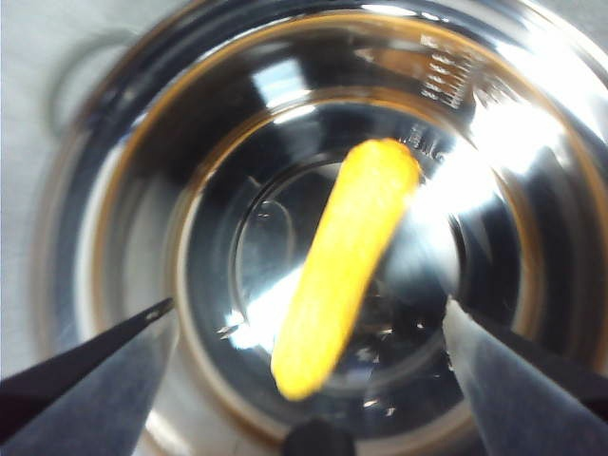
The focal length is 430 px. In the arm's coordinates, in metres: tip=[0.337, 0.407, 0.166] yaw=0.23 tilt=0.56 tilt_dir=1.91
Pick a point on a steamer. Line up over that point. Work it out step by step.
Steamer: pixel (113, 191)
Spot straight below the gripper: (320, 309)
Offset right in the picture: about -0.088 m
Offset up in the picture: about 0.049 m
Picture right, in the arm's axes = (cos(yaw), sin(yaw)) = (cos(0.23), sin(0.23)) = (0.974, 0.228)
Picture up, in the arm's axes = (-sin(yaw), cos(yaw)) = (-0.228, 0.974)
Move = offset right * picture right + offset up * picture up = -0.088 * (0.974, 0.228) + 0.049 * (-0.228, 0.974) = (-0.097, 0.028) m
Target = tip + move = (0.337, 0.407) + (-0.097, 0.028) = (0.240, 0.435) m
Distance to move = sqrt((-0.097)^2 + 0.028^2) = 0.101 m
Lined up to begin with (within 0.02 m)? 0.101 >= 0.02, so no
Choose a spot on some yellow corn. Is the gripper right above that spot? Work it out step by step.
Yellow corn: pixel (344, 260)
Spot straight below the gripper: (320, 309)
Offset right in the picture: about 0.011 m
Offset up in the picture: about 0.022 m
Picture right, in the arm's axes = (cos(yaw), sin(yaw)) = (cos(0.23), sin(0.23)) = (0.974, 0.228)
Picture up, in the arm's axes = (-sin(yaw), cos(yaw)) = (-0.228, 0.974)
Move = offset right * picture right + offset up * picture up = 0.011 * (0.974, 0.228) + 0.022 * (-0.228, 0.974) = (0.006, 0.024) m
Target = tip + move = (0.337, 0.407) + (0.006, 0.024) = (0.343, 0.431) m
Distance to move = sqrt(0.006^2 + 0.024^2) = 0.025 m
Lined up (within 0.02 m)? 0.025 >= 0.02, so no
